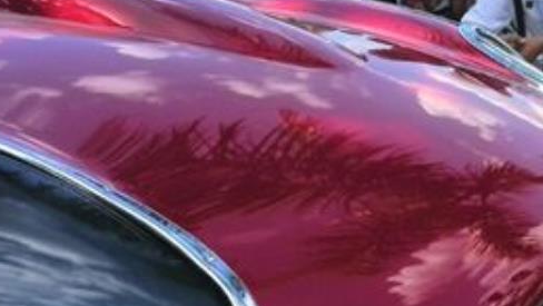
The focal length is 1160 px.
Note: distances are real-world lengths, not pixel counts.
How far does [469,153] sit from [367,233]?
11.6 inches

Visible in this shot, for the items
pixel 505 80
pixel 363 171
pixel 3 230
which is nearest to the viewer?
pixel 3 230

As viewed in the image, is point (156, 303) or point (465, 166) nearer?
point (156, 303)

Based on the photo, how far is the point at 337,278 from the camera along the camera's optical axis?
1.35 m

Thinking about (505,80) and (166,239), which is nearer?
(166,239)

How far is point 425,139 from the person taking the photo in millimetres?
1617

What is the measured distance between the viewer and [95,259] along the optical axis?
127 centimetres

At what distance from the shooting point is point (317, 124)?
5.11 feet

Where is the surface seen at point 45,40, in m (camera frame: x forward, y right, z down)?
(1.60, -0.30, -0.15)

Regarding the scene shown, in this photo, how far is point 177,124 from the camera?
1457 millimetres

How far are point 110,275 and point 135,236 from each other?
0.17ft

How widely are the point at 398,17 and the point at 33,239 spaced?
146 centimetres

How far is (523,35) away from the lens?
4044 millimetres

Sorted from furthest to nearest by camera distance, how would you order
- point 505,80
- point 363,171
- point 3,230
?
point 505,80 > point 363,171 > point 3,230

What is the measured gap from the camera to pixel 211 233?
133 cm

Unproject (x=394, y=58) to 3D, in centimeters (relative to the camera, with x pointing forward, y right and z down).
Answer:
(198, 21, -16)

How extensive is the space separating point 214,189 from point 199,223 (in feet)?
0.18

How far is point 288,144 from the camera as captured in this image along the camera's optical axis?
1.49m

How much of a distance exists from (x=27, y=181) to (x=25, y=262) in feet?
0.30

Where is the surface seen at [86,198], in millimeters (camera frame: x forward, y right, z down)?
(1293, -199, 49)

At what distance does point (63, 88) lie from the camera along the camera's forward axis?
1.46 m

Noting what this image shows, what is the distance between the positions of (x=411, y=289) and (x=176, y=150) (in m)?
0.33

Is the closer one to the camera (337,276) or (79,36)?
(337,276)
